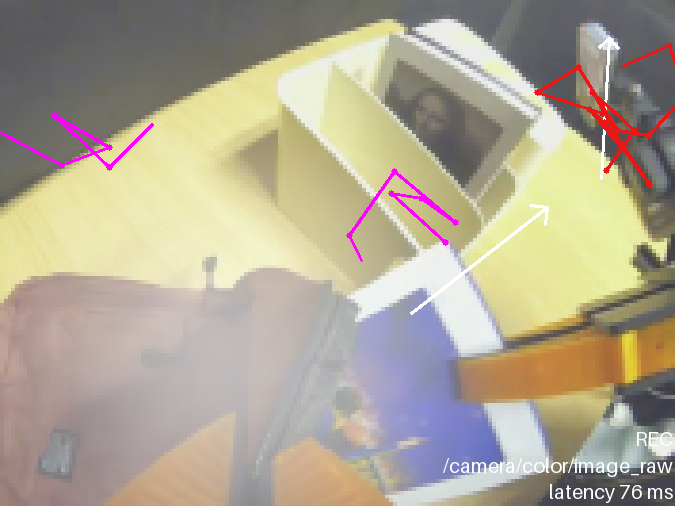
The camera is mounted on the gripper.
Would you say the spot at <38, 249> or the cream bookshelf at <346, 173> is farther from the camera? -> The spot at <38, 249> is deeper.
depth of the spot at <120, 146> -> About 49.1 cm.
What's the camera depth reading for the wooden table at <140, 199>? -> About 46.3 cm from the camera.
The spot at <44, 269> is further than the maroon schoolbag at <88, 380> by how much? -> Close to 10.7 cm.
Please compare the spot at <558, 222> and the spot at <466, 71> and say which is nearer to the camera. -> The spot at <466, 71> is closest.
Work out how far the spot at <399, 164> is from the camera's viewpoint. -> 40.3 cm or so.
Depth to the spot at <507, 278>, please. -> The depth is 51.5 cm.
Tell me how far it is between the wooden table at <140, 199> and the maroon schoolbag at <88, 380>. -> About 27.2 cm.
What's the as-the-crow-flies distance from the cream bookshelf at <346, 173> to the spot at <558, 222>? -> About 42.3 cm, straight-line.
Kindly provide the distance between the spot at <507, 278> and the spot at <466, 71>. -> ~30.2 cm
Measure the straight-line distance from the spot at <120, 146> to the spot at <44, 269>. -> Around 22.1 cm, point to point.
